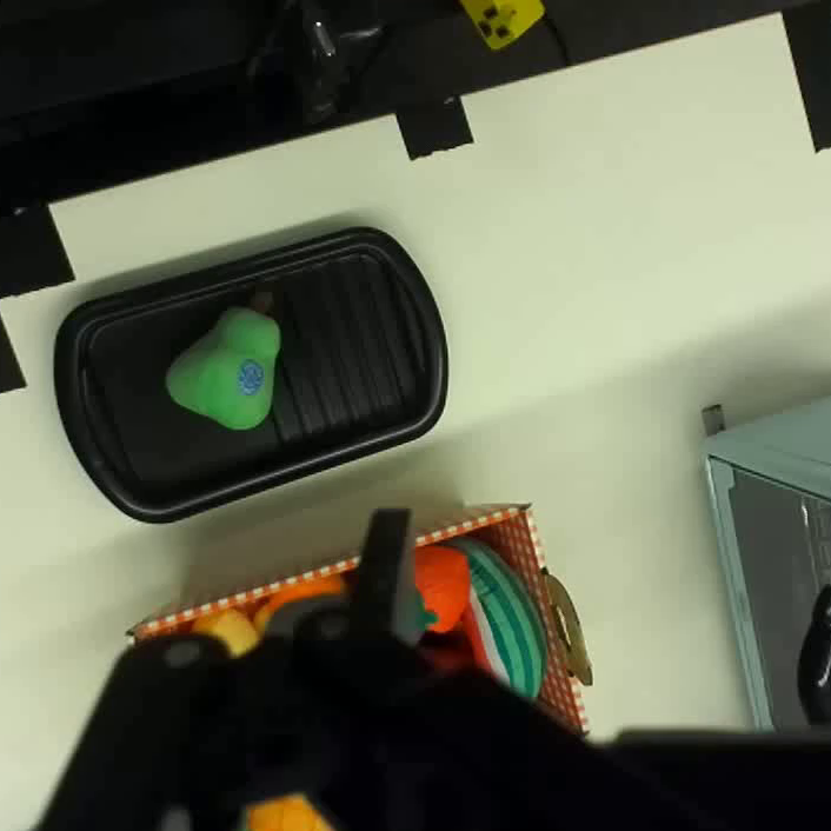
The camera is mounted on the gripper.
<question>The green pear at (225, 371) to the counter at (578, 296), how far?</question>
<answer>273 millimetres</answer>
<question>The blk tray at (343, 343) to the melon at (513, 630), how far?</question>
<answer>233 millimetres</answer>
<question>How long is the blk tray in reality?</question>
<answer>261 millimetres</answer>
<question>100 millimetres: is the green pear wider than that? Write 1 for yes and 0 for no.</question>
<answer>0</answer>
